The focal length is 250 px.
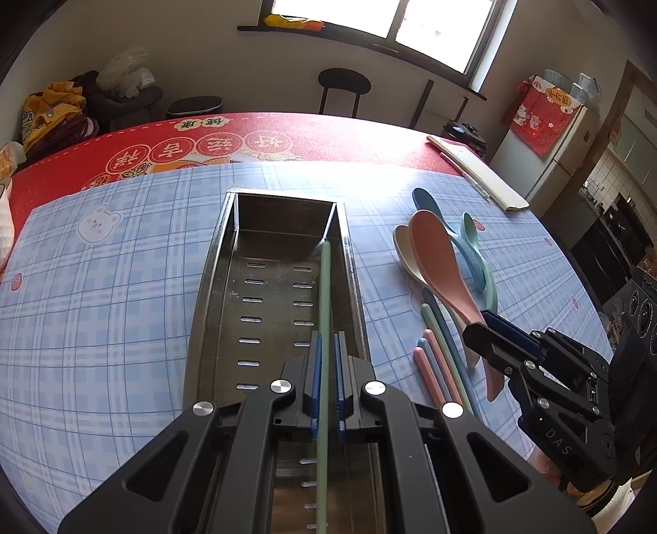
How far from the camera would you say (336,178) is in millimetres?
303

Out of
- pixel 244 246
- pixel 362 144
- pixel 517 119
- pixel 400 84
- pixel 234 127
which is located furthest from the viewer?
pixel 517 119

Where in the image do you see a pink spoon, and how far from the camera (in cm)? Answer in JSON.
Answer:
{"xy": [435, 255], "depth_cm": 15.5}

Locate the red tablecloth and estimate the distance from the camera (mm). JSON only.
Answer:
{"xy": [288, 132], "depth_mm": 366}

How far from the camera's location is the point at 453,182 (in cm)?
39.7

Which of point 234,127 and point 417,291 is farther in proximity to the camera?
point 234,127

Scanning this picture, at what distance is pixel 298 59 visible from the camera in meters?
0.813

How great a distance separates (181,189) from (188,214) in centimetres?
4.8

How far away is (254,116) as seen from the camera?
39.1 centimetres

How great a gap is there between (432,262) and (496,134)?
2143 mm

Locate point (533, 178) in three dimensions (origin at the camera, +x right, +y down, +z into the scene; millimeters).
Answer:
(1407, -642, 1203)

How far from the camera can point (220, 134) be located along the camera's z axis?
325 millimetres

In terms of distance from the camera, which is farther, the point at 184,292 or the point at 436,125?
the point at 436,125

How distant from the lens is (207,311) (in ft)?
0.410

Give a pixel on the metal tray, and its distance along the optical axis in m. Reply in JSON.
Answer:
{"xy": [214, 263], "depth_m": 0.143}

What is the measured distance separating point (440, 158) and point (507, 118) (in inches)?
64.37

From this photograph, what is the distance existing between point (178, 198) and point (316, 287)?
17.5 cm

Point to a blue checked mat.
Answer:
(103, 288)

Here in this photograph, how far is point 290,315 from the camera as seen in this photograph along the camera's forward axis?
0.179 meters

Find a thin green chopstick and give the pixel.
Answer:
(325, 296)

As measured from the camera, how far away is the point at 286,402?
7.3 cm

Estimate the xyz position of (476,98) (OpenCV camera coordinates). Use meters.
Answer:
(1.008, -1.175, 1.171)
